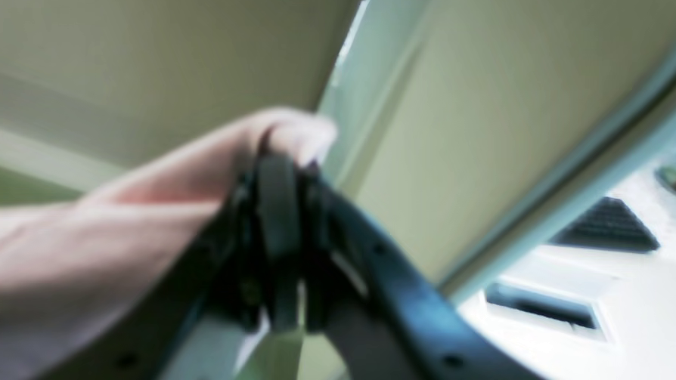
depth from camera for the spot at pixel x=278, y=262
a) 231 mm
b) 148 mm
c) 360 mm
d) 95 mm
d)

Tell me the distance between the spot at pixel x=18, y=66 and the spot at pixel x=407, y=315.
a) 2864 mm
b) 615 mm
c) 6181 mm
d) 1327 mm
b)

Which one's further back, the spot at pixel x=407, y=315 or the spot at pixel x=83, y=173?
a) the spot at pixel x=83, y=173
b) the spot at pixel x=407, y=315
a)

